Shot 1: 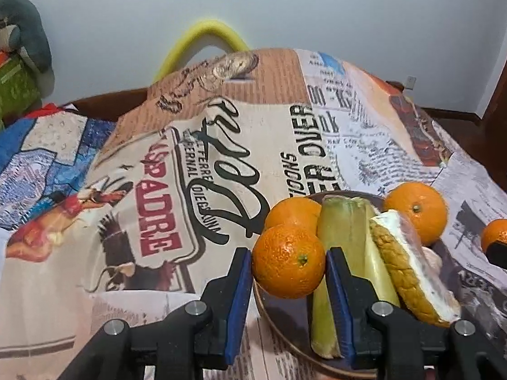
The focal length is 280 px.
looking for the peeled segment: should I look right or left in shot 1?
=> Right
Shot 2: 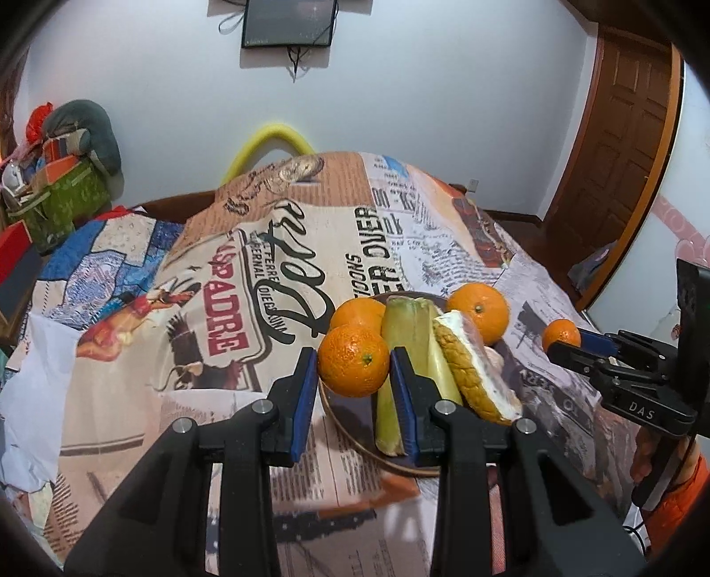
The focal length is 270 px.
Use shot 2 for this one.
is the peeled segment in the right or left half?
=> Right
